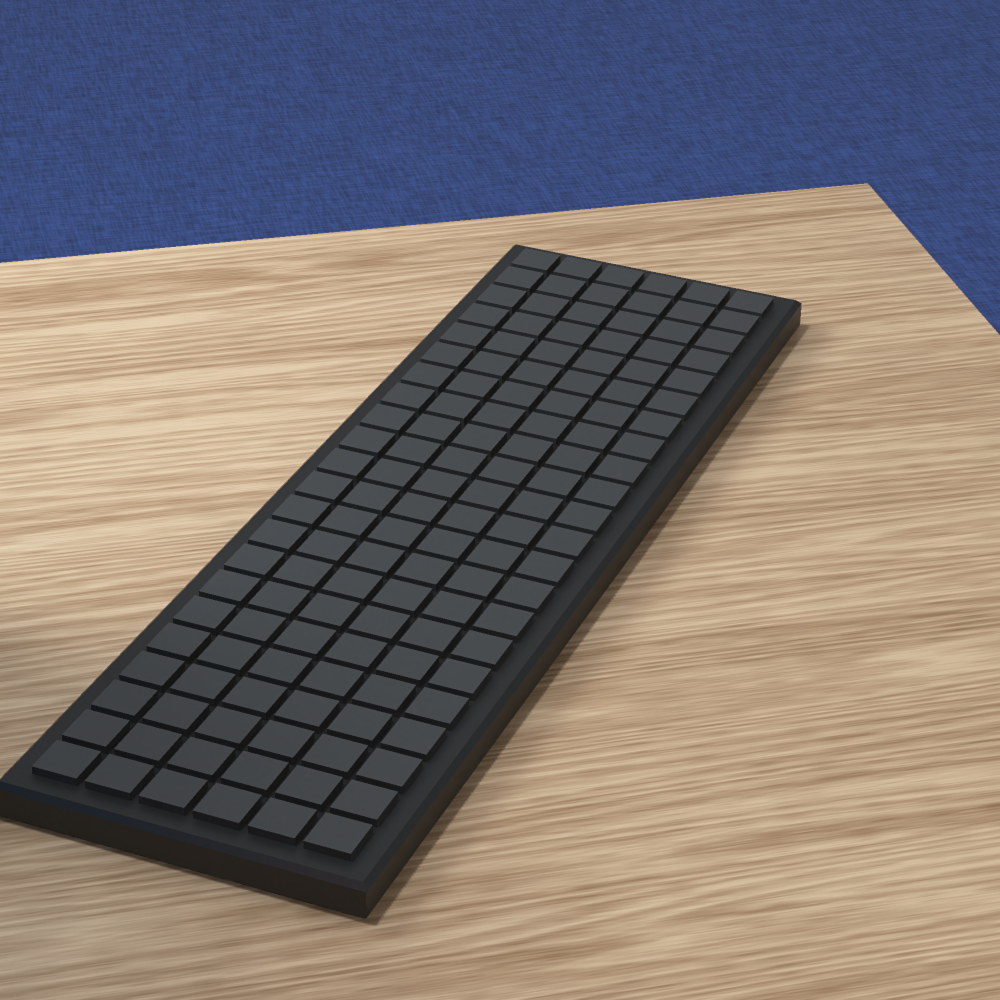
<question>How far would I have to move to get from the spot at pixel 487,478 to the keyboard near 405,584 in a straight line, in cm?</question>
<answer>8.1 cm.</answer>
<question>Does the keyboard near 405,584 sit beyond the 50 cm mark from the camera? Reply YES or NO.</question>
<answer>YES.</answer>
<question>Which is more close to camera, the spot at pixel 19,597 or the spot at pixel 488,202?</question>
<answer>The spot at pixel 19,597.</answer>
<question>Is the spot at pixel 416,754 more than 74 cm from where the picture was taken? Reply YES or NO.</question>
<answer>YES.</answer>
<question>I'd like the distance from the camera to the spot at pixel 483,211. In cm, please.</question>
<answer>304.8 cm.</answer>
